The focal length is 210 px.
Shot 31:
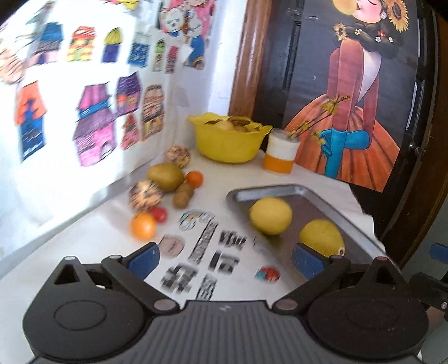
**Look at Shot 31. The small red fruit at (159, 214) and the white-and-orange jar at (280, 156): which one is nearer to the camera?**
the small red fruit

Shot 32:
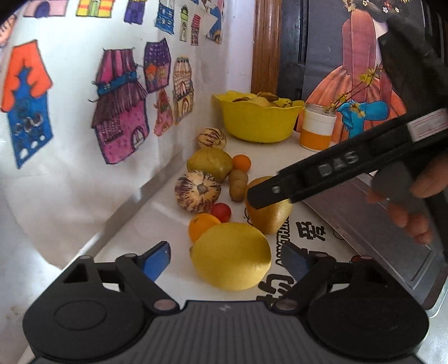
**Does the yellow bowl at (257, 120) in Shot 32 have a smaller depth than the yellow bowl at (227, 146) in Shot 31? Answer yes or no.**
yes

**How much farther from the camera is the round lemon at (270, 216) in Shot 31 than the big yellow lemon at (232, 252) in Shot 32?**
142 mm

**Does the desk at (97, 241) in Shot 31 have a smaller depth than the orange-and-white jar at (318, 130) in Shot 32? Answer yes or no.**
yes

